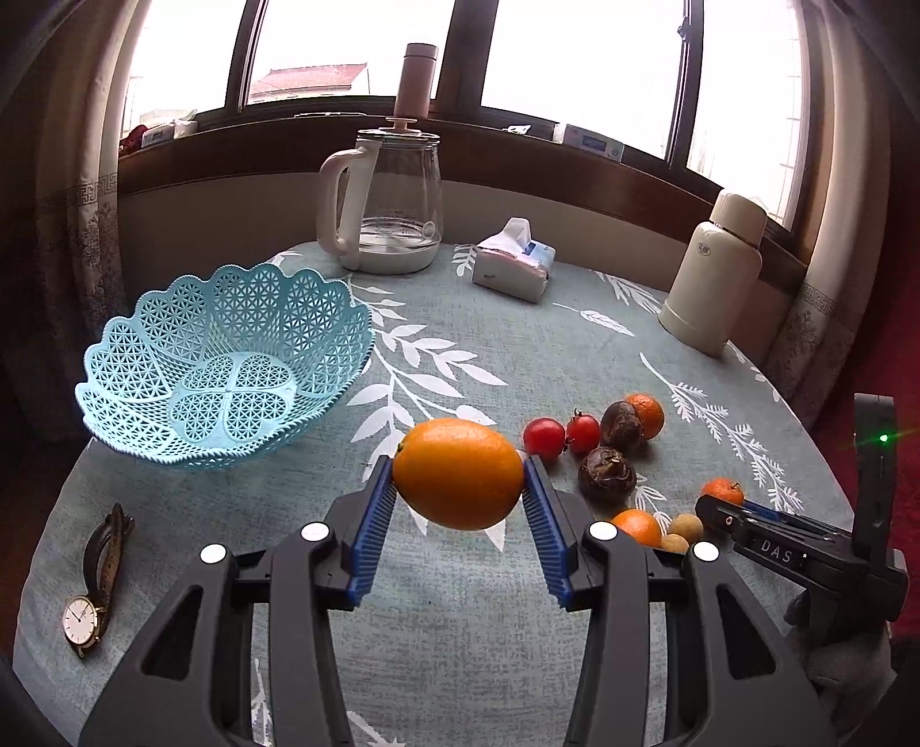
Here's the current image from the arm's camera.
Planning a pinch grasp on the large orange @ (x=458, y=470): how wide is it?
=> Maybe 4.2 cm.
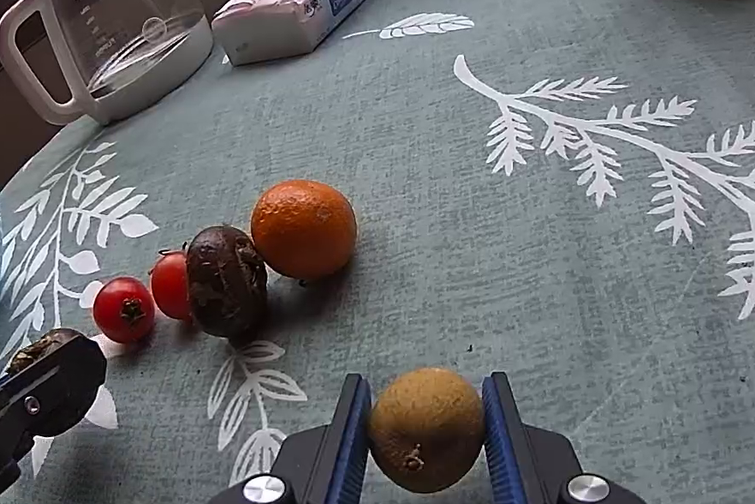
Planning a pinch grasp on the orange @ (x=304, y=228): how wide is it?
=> Maybe 3.9 cm.
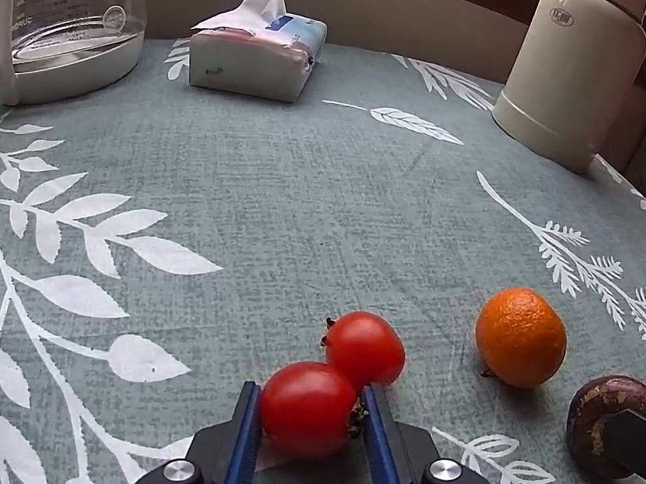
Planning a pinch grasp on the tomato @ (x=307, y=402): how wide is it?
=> Maybe 2.5 cm.
